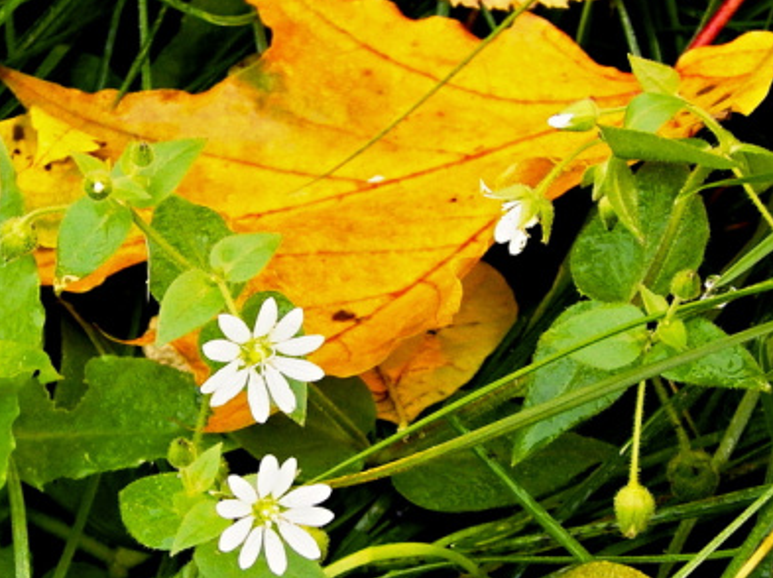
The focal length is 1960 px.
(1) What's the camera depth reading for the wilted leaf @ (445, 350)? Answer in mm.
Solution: 268 mm
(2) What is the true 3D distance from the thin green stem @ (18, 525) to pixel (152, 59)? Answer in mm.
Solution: 76 mm
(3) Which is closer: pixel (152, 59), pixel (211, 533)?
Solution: pixel (211, 533)
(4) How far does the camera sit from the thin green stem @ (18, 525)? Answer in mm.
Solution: 254 mm
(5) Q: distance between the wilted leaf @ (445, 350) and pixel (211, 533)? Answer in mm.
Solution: 58 mm
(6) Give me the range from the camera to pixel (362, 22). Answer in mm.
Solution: 262 mm
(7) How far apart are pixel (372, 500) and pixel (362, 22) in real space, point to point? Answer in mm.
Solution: 65 mm
